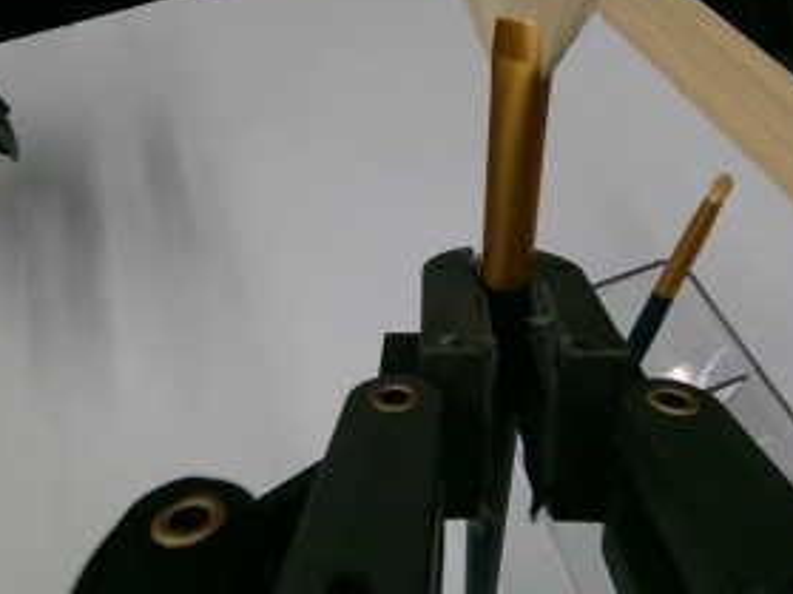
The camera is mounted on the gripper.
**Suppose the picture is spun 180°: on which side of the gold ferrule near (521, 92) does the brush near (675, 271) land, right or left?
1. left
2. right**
1.

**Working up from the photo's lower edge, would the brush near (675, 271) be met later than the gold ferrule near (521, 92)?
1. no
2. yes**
1.

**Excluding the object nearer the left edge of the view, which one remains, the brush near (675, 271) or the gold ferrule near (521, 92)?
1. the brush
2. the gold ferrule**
1.

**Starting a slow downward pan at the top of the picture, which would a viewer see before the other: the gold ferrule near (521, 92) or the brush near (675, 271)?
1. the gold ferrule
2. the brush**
1.

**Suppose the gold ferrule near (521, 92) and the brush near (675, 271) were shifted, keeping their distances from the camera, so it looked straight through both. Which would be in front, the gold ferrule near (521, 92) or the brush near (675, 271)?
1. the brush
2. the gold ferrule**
2.

